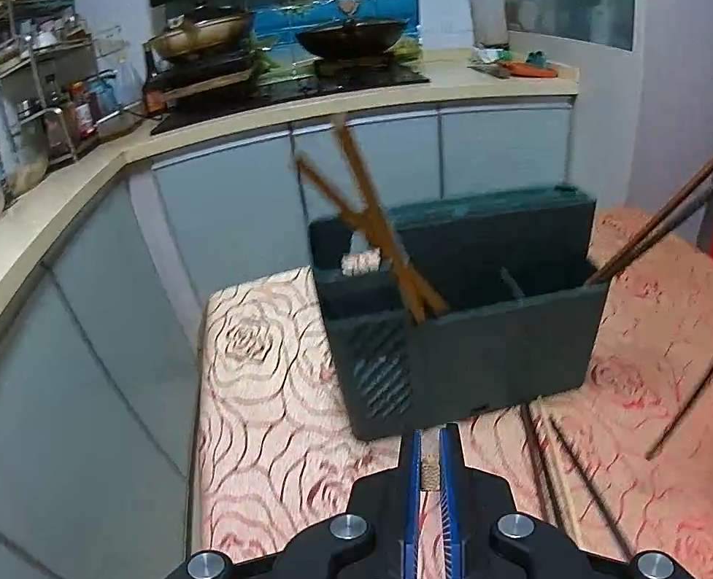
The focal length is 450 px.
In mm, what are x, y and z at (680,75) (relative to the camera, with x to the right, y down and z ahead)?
(714, -523, 752)

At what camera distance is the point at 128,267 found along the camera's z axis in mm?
1008

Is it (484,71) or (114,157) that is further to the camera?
(484,71)

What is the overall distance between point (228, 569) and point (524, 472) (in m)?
0.30

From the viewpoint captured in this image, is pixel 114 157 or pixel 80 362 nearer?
pixel 80 362

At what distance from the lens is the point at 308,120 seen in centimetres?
103.6

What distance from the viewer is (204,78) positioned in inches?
41.74

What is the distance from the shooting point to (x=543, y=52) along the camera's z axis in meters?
1.16

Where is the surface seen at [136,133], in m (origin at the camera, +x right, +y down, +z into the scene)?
(-0.660, -0.467, 1.166)

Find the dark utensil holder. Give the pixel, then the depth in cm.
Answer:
(498, 350), 30.9 cm

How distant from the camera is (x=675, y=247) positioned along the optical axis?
520 mm

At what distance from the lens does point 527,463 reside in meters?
0.31

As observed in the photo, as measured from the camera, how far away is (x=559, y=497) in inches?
10.92

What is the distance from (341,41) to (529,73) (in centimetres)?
51.7

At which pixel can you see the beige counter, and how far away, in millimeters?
[60, 211], 700 millimeters

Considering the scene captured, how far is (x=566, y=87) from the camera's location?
1.03 meters

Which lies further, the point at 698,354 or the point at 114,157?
the point at 114,157

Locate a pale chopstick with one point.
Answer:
(428, 475)

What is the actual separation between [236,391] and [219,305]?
0.16m

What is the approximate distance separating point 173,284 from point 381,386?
3.532ft
